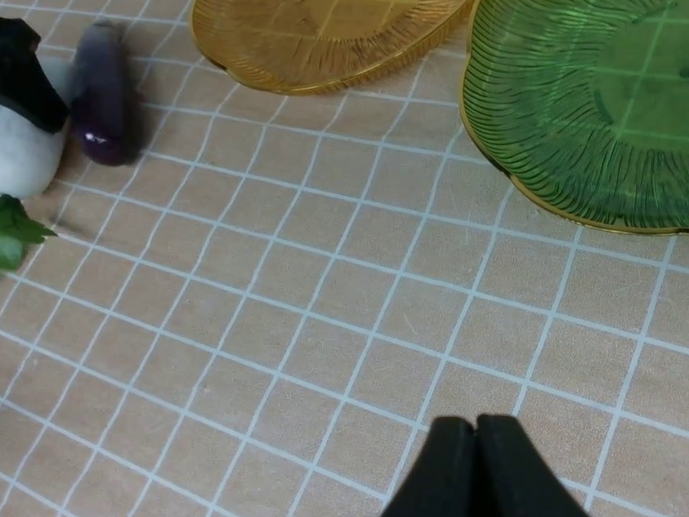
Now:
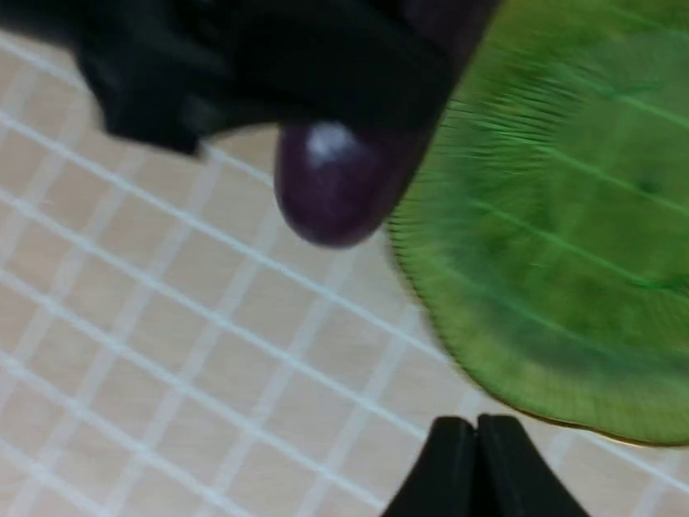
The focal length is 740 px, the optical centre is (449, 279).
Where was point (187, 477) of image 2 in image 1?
[315, 387]
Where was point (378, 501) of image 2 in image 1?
[492, 367]
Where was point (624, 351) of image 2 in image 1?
out of view
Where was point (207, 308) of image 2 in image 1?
[324, 250]
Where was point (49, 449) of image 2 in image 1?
[190, 392]
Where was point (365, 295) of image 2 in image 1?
[459, 208]
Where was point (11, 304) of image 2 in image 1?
[157, 286]
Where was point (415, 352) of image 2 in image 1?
[509, 240]
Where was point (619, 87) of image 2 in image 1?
[648, 13]
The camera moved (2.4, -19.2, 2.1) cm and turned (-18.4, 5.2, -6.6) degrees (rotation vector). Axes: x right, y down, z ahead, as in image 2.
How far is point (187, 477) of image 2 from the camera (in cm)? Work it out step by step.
Same point in image 1: (315, 387)
Lens distortion: small
Corrected for the turn = (315, 387) rotated by (18.4, -5.2, 6.6) degrees = (244, 127)
Shift in y = 127 − 477 = -350 px
Pixels from centre = 127 − 279 = -152 px
Depth = (focal length × move down − pixels from centre × move ahead) / shift = (740 × (-19.2) − (-152) × 2.1) / (-350) = (-14208 − (-319.2)) / (-350) = -13888.8 / (-350) = 39.7 cm
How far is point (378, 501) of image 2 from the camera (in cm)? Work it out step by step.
Same point in image 1: (492, 367)
Lens distortion: small
Corrected for the turn = (492, 367) rotated by (18.4, -5.2, 6.6) degrees = (428, 128)
Shift in y = 128 − 501 = -373 px
Pixels from centre = 128 − 279 = -151 px
Depth = (focal length × move down − pixels from centre × move ahead) / shift = (740 × (-19.2) − (-151) × 2.1) / (-373) = (-14208 − (-317.1)) / (-373) = -13890.9 / (-373) = 37.2 cm
